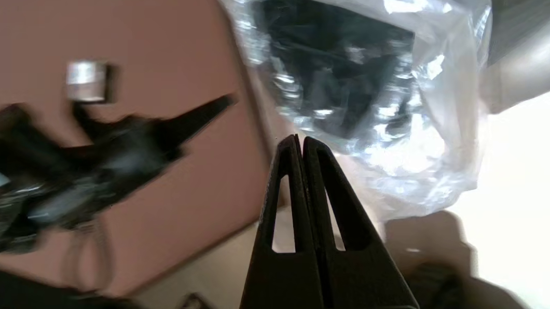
(1) How far is the spot at pixel (189,33) away from the spot at pixel (66,215)?
(A) 98 inches
(B) 26 inches
(C) 40 inches
(D) 63 inches
Solution: (B) 26 inches
(2) How far does the camera sit from the spot at pixel (164,186)?
(A) 34 inches
(B) 71 inches
Solution: (A) 34 inches
(3) What's the camera depth reading for the spot at pixel (96,11)?
(A) 54 inches
(B) 28 inches
Solution: (B) 28 inches
(4) Order the spot at pixel (490,269) and the spot at pixel (106,1) by distance to the camera: which is closest?
(A) the spot at pixel (106,1)
(B) the spot at pixel (490,269)
Solution: (B) the spot at pixel (490,269)
(5) Tell me the distance between the spot at pixel (106,1) and the spot at pixel (490,269).
(A) 66 inches
(B) 20 inches
(C) 36 inches
(D) 11 inches
Solution: (C) 36 inches
(6) Is it the spot at pixel (66,215) or the spot at pixel (215,172) that's farther from the camera?
(A) the spot at pixel (66,215)
(B) the spot at pixel (215,172)
Solution: (B) the spot at pixel (215,172)
(7) What's the range from the camera to the spot at pixel (189,33)?
(A) 47 inches
(B) 24 inches
(C) 33 inches
(D) 17 inches
Solution: (C) 33 inches
(8) Based on this photo, what's the distance between the spot at pixel (96,11) and the spot at pixel (164,186)?
(A) 17 inches
(B) 10 inches
(C) 6 inches
(D) 3 inches
Solution: (A) 17 inches
